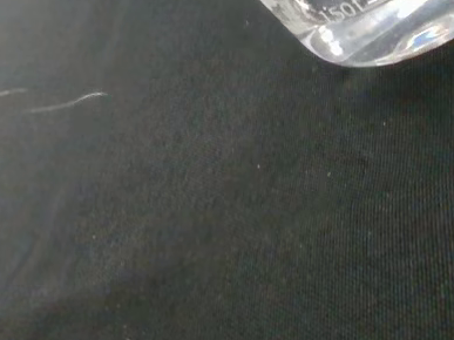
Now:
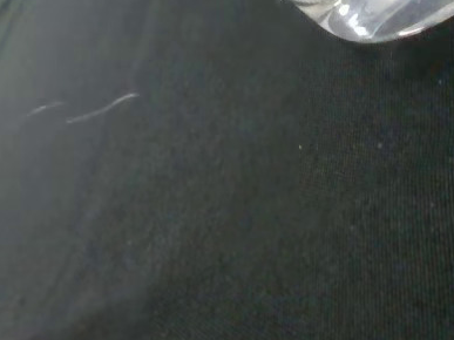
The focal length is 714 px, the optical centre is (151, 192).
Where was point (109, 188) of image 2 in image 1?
[74, 182]
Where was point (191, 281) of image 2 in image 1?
[153, 280]
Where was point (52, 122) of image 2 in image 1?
[16, 109]
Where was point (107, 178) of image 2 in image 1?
[72, 173]
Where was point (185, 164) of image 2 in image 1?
[150, 169]
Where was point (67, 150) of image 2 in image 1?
[31, 140]
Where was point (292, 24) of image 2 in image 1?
[259, 46]
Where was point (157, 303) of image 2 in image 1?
[119, 297]
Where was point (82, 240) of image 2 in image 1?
[46, 231]
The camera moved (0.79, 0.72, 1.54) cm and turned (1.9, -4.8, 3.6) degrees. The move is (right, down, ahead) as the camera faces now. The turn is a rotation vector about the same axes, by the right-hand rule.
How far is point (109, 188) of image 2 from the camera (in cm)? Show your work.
Match in image 1: (74, 182)
Lens distortion: small
Without the rotation = (74, 182) rotated by (-1.9, 4.8, -3.6) degrees = (134, 209)
Parallax in x = 134 − 109 = 25 px
Pixels from centre = 134 − 151 = -17 px
Depth = (focal length × move right − pixels from centre × move ahead) ÷ parallax = (714 × 0.79 − (-17) × 1.54) ÷ 25 = (564.06 − (-26.18)) ÷ 25 = 590.24 ÷ 25 = 23.6 cm
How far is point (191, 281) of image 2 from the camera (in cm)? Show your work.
Match in image 1: (153, 280)
Lens distortion: small
Without the rotation = (153, 280) rotated by (-1.9, 4.8, -3.6) degrees = (219, 302)
Parallax in x = 219 − 191 = 28 px
Pixels from centre = 219 − 151 = 68 px
Depth = (focal length × move right − pixels from centre × move ahead) ÷ parallax = (714 × 0.79 − 68 × 1.54) ÷ 28 = (564.06 − 104.72) ÷ 28 = 459.34 ÷ 28 = 16.4 cm
